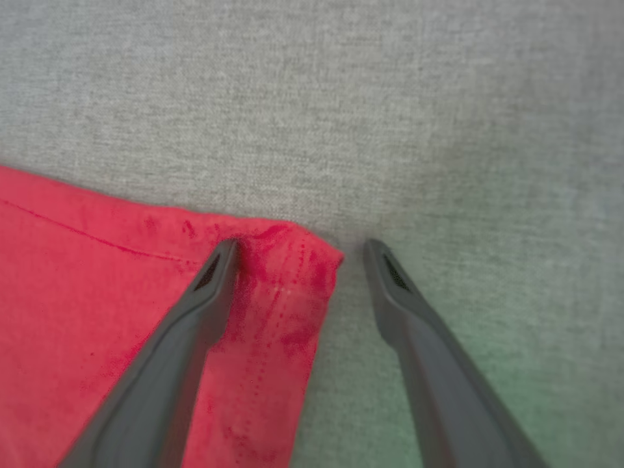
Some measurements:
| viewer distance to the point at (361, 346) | 0.088 m |
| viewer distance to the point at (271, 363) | 0.087 m |
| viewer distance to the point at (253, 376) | 0.088 m |
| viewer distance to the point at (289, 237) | 0.085 m |
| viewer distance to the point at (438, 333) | 0.072 m |
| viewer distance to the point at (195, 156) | 0.092 m |
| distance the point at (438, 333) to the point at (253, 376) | 0.051 m |
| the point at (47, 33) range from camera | 0.100 m |
